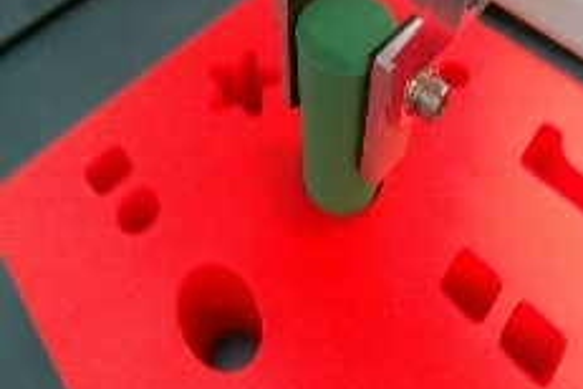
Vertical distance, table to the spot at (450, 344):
49 mm
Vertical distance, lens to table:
182 mm
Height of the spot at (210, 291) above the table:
37 mm
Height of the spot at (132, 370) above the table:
49 mm
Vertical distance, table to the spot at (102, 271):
49 mm
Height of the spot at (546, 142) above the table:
44 mm
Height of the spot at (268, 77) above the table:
50 mm
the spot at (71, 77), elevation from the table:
0 mm
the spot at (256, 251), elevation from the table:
50 mm
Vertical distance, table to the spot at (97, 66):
0 mm
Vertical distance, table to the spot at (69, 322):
49 mm
